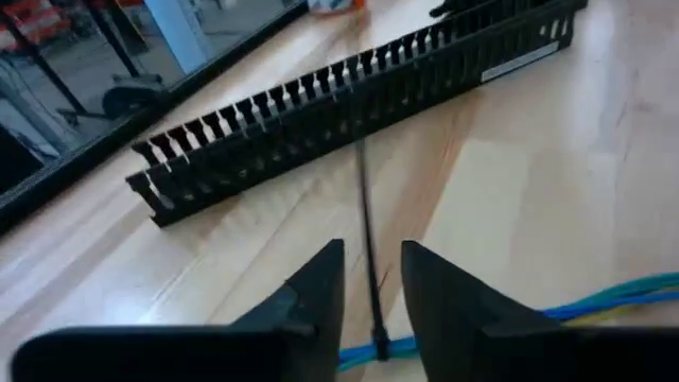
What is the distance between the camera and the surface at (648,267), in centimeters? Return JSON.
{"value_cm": 16}

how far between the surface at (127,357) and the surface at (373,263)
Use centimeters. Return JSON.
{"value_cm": 17}

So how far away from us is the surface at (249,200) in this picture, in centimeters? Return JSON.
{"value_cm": 26}

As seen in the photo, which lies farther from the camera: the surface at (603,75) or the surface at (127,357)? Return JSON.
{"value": "surface at (603,75)"}

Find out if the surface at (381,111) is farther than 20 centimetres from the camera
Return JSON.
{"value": true}

